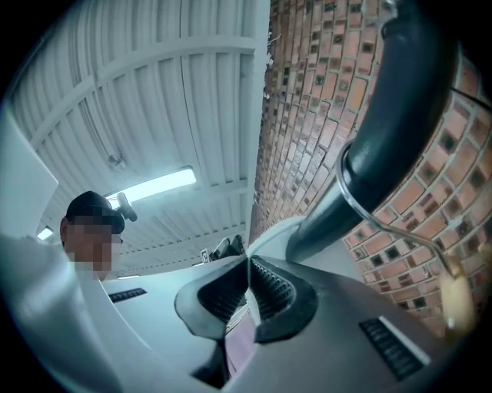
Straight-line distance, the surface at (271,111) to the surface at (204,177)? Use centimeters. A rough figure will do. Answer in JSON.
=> {"answer_cm": 122}
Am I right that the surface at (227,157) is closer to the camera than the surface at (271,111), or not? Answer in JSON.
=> {"answer": false}
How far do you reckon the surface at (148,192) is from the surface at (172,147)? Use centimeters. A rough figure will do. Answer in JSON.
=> {"answer_cm": 56}
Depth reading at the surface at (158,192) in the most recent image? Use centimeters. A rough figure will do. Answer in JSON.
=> {"answer_cm": 99}
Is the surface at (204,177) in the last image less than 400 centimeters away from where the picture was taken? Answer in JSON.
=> {"answer": true}
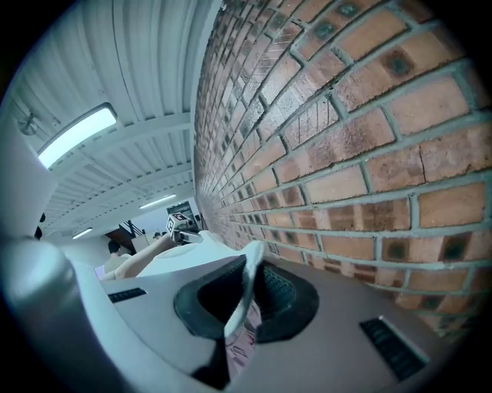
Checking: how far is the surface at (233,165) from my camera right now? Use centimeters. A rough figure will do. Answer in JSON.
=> {"answer_cm": 49}
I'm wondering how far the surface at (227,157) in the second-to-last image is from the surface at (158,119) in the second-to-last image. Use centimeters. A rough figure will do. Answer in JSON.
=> {"answer_cm": 91}
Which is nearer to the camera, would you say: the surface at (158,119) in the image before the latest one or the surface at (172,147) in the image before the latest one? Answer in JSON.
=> {"answer": "surface at (158,119) in the image before the latest one"}
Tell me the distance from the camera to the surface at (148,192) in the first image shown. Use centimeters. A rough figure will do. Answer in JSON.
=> {"answer_cm": 94}
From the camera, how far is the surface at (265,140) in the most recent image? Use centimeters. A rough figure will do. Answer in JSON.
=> {"answer_cm": 28}
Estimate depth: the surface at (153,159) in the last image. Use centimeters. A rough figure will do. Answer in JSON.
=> {"answer_cm": 171}
